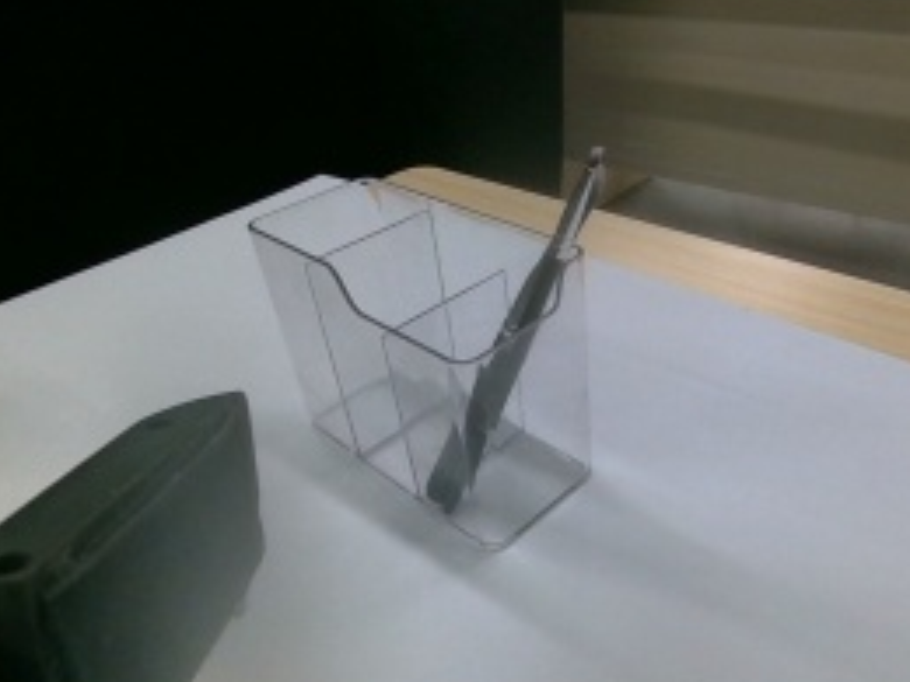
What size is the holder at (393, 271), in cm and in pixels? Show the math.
True span ≈ 15.0 cm
Opposite edges: (397, 191), (513, 540)
Apparent span = √((513 − 397)² + (540 − 191)²) = 368 px
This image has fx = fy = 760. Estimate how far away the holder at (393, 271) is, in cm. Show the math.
Depth = focal length × true span / apparent span = 760 × 15.0 / 368 = 31.0 cm
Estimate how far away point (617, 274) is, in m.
0.447
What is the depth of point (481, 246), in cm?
29.4
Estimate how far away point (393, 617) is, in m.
0.260
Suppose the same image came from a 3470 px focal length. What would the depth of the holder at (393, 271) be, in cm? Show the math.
Depth = focal length × true span / apparent span = 3470 × 15.0 / 368 = 141.4 cm
